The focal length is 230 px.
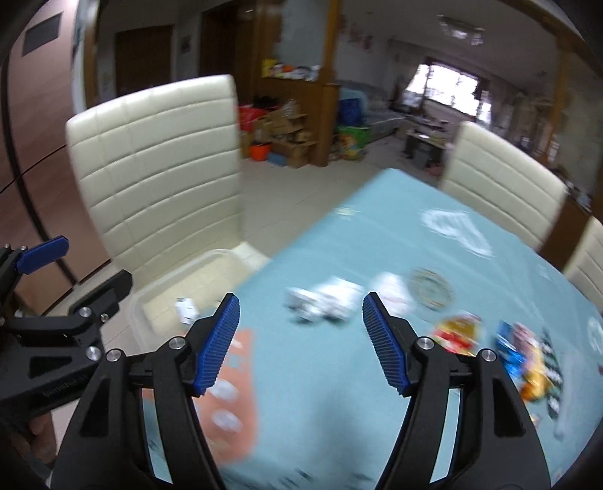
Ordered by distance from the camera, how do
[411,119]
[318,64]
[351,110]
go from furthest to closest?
[411,119], [351,110], [318,64]

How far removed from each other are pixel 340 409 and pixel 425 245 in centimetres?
27.4

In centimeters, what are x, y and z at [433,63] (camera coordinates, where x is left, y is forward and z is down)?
(-305.0, 345.8, -415.0)

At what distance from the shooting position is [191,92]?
0.37m

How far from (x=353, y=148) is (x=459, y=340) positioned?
2.51 m

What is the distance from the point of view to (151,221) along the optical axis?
1.453 ft

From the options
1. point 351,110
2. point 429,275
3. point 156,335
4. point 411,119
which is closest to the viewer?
point 429,275

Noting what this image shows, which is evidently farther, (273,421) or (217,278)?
(217,278)

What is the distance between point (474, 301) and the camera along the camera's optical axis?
0.25 m

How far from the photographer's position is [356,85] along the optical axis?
3445 mm

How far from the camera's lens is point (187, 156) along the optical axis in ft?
1.45

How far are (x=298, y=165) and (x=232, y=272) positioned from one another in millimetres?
1890

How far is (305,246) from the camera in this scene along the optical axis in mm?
306

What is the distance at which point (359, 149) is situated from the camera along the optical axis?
2415mm

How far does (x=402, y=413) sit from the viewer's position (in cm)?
15.5

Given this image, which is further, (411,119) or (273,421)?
(411,119)

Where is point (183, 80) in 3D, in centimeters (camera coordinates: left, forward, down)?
(188.6, 265.0, -261.6)

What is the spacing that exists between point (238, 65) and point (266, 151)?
115.1cm

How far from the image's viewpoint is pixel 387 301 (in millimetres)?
216

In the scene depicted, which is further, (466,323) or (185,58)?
(185,58)

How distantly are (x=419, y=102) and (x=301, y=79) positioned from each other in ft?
13.62

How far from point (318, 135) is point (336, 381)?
7.341 ft

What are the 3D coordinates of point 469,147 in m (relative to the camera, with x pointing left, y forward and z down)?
(-0.457, 0.469, -0.264)
